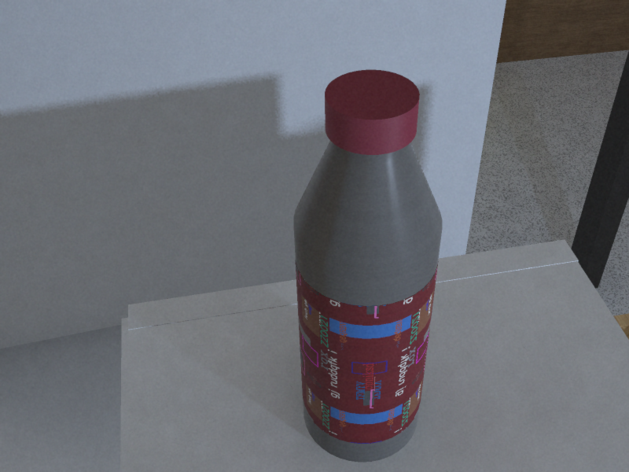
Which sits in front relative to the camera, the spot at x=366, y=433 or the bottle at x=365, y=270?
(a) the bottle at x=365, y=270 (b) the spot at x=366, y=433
a
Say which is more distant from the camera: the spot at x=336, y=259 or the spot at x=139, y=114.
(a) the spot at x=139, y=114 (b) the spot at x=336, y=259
a
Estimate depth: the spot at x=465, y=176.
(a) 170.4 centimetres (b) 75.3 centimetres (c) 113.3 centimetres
b
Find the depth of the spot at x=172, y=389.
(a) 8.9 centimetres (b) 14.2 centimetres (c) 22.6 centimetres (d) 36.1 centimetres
d
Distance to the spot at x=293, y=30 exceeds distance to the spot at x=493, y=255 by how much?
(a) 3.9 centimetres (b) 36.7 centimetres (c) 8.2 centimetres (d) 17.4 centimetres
d
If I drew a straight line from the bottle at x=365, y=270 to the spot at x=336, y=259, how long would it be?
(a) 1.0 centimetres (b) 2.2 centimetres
a
